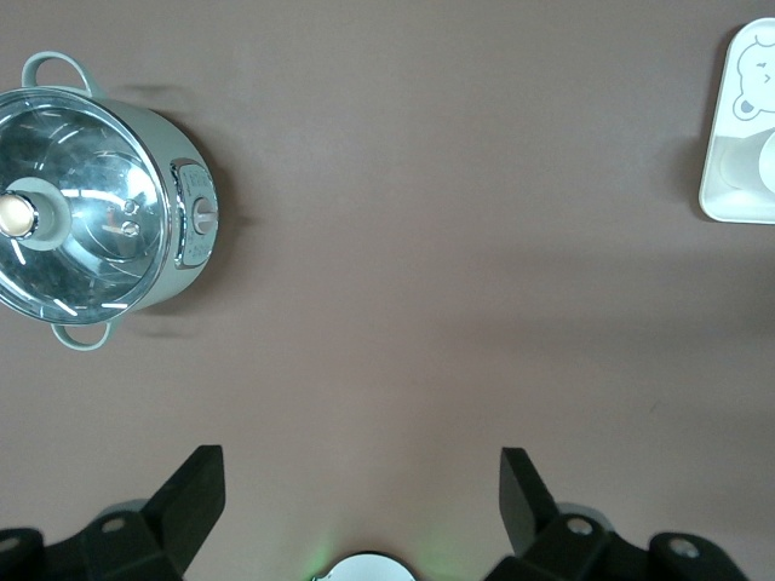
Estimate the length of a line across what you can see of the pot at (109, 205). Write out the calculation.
Actual size ≈ 26.2 cm
Opposite edges: (15, 309), (149, 110)
Apparent size = √((149 - 15)² + (309 - 110)²) = 240 px
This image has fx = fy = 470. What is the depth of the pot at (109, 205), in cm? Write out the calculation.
Distance = focal length · actual size / apparent size = 470 · 26.2 / 240 = 51.3 cm
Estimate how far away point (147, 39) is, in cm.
56.3
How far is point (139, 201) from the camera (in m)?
0.521
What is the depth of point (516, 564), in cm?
8.6
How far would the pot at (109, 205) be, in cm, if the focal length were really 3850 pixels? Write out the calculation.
Distance = focal length · actual size / apparent size = 3850 · 26.2 / 240 = 420.3 cm
